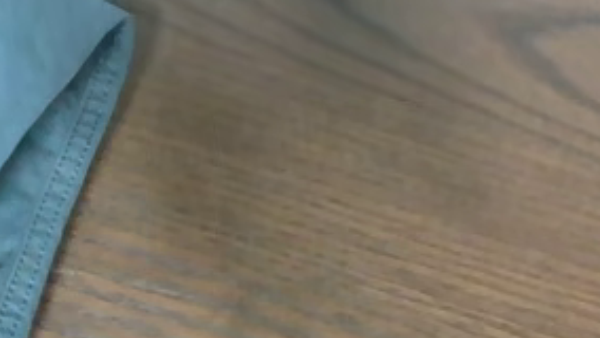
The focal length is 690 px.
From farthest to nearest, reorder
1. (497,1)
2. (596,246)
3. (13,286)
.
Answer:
(497,1), (596,246), (13,286)

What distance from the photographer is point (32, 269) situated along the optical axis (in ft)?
0.866

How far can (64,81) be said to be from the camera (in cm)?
25.2

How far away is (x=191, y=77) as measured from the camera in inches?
12.91

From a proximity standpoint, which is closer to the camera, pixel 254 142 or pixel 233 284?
pixel 233 284

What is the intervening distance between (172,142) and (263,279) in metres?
0.076

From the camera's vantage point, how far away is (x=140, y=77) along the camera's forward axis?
323 mm

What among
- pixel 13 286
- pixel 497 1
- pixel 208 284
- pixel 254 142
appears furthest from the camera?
pixel 497 1

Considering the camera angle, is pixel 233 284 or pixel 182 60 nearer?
pixel 233 284

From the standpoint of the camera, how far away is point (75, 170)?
0.276 meters

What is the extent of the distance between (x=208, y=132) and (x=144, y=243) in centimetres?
6.0

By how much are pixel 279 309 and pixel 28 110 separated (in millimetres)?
136

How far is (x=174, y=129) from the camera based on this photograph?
1.047 feet

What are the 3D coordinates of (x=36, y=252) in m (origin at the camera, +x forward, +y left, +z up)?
(0.265, 0.103, -0.033)

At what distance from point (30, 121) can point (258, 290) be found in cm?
12.3

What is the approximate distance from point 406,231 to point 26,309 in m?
0.173

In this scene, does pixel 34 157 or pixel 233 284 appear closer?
pixel 34 157

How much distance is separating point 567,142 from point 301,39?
0.149m

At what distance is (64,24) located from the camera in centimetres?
25.9

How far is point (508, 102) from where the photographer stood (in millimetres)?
361

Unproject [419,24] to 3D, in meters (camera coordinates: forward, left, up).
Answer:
(0.362, -0.062, 0.074)

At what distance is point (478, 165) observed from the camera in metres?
0.347

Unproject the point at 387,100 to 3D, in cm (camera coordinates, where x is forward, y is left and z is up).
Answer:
(34.7, -4.4, 3.4)
